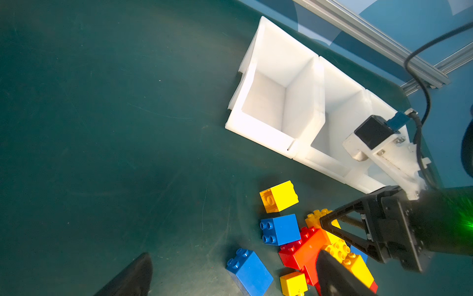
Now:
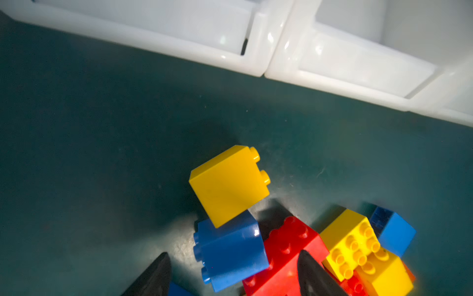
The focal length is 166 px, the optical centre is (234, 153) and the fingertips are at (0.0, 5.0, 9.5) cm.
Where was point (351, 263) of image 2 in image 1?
[338, 256]
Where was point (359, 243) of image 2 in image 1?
[339, 247]
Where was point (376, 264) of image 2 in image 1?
[350, 259]
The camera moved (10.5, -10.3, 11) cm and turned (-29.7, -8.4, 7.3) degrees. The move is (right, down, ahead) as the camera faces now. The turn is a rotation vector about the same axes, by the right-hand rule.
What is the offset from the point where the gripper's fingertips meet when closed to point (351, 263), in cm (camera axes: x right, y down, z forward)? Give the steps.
Match in image 1: (338, 256)
Lens distortion: small
With the camera's turn undone = (338, 256) rotated by (29.7, 8.4, -7.3) degrees = (364, 150)
Shift in y = 150 - 263 = -113 px
Pixels from centre = 150 - 153 = -3 px
Depth = (focal length * move down - pixels from centre * move ahead) / shift = (166 * (-10.3) - (-3) * 11) / (-113) = (-1709.8 - (-33)) / (-113) = -1676.8 / (-113) = 14.8 cm
Right of the camera ~ 10.5 cm
Down from the camera ~ 9.1 cm
From the fingertips = (right, down, depth) - fingertips = (10.5, 9.1, 14.8) - (0.0, 5.0, 9.5) = (10.5, 4.1, 5.3) cm
Is that point where the fingertips would close? no
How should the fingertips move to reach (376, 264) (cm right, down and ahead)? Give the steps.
Match in image 1: (350, 259)
Lens distortion: small
With the camera's turn undone = (350, 259) rotated by (29.7, 8.4, -7.3) degrees = (376, 151)
Shift in y = 151 - 264 = -113 px
Pixels from centre = 151 - 153 = -2 px
Depth = (focal length * move down - pixels from centre * move ahead) / shift = (166 * (-10.3) - (-2) * 11) / (-113) = (-1709.8 - (-22)) / (-113) = -1687.8 / (-113) = 14.9 cm
Right of the camera ~ 12.9 cm
Down from the camera ~ 9.3 cm
From the fingertips = (right, down, depth) - fingertips = (12.9, 9.3, 14.9) - (0.0, 5.0, 9.5) = (12.9, 4.3, 5.4) cm
Is that point where the fingertips would close? no
